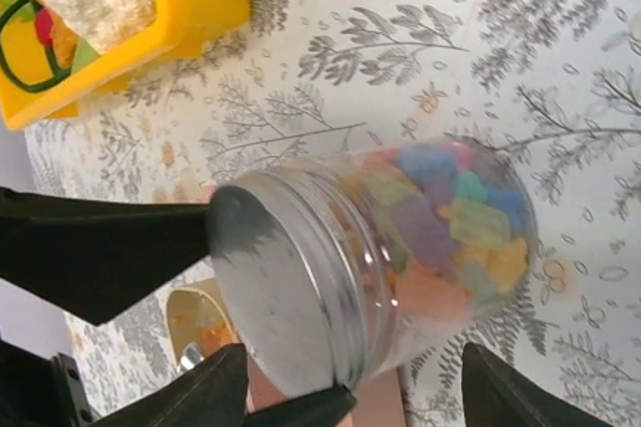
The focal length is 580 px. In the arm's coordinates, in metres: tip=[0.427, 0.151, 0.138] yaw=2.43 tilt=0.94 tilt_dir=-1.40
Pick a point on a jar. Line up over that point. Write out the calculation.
Jar: pixel (355, 259)
Where the gripper would land: (581, 262)
Gap right in the picture ≈ -0.023 m
Gap up in the picture ≈ 0.016 m
Picture right, in the arm's axes = (cos(yaw), sin(yaw)) = (cos(2.43), sin(2.43)) = (-0.757, 0.653)
Picture up, in the arm's axes = (-sin(yaw), cos(yaw)) = (-0.653, -0.757)
Move = gap right * picture right + gap up * picture up = -0.023 * (-0.757, 0.653) + 0.016 * (-0.653, -0.757) = (0.007, -0.027) m
Target = tip + move = (0.427, 0.151) + (0.007, -0.027) = (0.434, 0.124) m
Length of the move = sqrt(0.007^2 + (-0.027)^2) = 0.028 m
Lined up before the move (within 0.02 m)? 0.028 >= 0.02, so no
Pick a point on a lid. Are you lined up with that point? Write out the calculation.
Lid: pixel (277, 261)
Where the gripper would land: (581, 262)
Gap right in the picture ≈ -0.044 m
Gap up in the picture ≈ 0.014 m
Picture right, in the arm's axes = (cos(yaw), sin(yaw)) = (cos(2.43), sin(2.43)) = (-0.757, 0.653)
Picture up, in the arm's axes = (-sin(yaw), cos(yaw)) = (-0.653, -0.757)
Move = gap right * picture right + gap up * picture up = -0.044 * (-0.757, 0.653) + 0.014 * (-0.653, -0.757) = (0.024, -0.039) m
Target = tip + move = (0.427, 0.151) + (0.024, -0.039) = (0.451, 0.112) m
Length of the move = sqrt(0.024^2 + (-0.039)^2) = 0.046 m
Lined up (within 0.02 m)? 0.046 >= 0.02, so no
